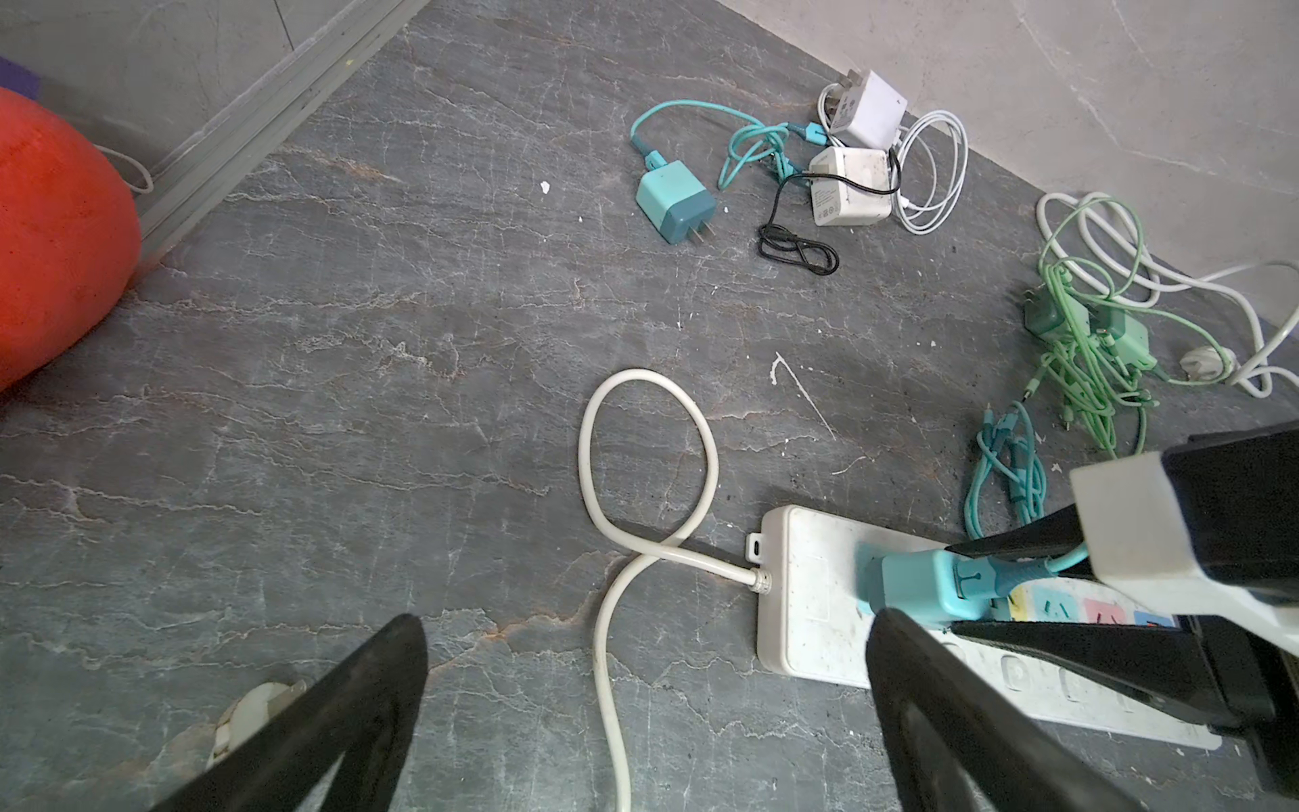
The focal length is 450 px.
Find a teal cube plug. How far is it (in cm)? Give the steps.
Position in the image: (674, 198)
Opposite edges: (651, 220), (697, 179)
Apparent size = sqrt((697 - 651)^2 + (220 - 179)^2) = 62 px
Actual size: about 4.4 cm
Depth = focal length * actual size / apparent size = 450 * 4.4 / 62 = 31.9 cm
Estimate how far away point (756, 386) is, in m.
0.313
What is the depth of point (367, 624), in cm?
20.3
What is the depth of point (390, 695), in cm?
8.3
